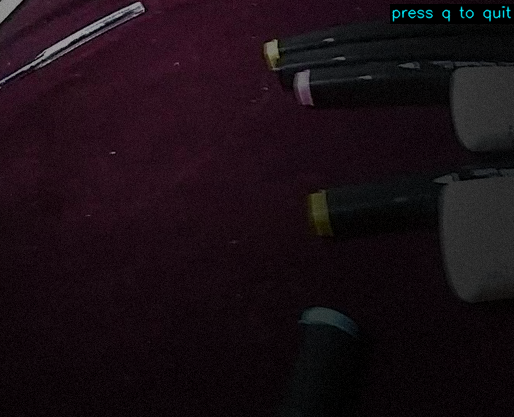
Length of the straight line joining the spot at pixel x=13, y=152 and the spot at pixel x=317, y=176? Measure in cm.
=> 18.3 centimetres
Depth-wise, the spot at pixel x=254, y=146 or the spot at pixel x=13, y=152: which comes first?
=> the spot at pixel x=254, y=146
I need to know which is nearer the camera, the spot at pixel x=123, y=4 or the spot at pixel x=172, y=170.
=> the spot at pixel x=172, y=170
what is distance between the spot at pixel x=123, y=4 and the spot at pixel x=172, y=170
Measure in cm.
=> 19.8 centimetres
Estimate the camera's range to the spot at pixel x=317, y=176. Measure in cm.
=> 17.3 centimetres
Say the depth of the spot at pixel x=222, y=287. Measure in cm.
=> 15.7 centimetres
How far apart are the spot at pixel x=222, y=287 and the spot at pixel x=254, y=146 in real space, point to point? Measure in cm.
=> 6.3 centimetres
